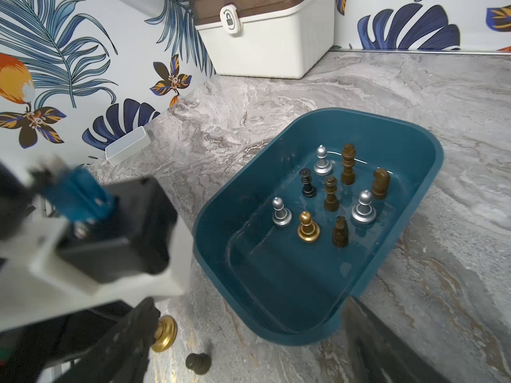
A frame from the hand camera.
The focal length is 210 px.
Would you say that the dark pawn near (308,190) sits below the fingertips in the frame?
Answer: No.
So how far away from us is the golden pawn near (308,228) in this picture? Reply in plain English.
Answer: Around 9.5 inches.
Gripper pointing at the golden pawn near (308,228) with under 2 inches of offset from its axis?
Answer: no
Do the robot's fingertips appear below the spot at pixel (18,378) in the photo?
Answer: No.
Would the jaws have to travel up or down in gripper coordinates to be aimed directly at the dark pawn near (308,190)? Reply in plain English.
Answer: Move the gripper down.
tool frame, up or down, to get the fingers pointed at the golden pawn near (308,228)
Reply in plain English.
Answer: Shift down.
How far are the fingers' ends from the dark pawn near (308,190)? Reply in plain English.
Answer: 8.2 inches away.
